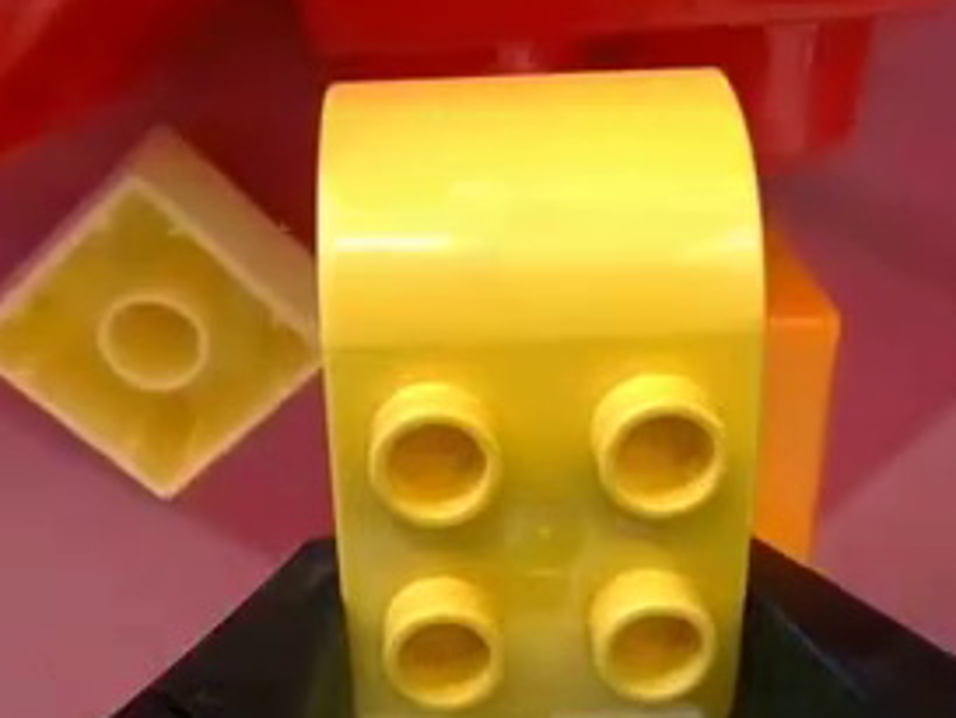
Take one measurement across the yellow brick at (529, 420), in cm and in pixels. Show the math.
True size ≈ 3.1 cm
Endpoints: (332, 428), (759, 412)
Apparent size = √((759 - 332)² + (428 - 412)²) = 427 px
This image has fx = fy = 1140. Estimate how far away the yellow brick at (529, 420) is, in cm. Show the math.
Distance from the camera = focal length × true size / apparent size = 1140 × 3.1 / 427 = 8.3 cm
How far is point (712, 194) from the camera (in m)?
0.081
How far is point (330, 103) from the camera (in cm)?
8.9
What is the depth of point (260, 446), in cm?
17.2
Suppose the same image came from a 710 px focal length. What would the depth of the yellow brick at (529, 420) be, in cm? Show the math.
Distance from the camera = focal length × true size / apparent size = 710 × 3.1 / 427 = 5.2 cm
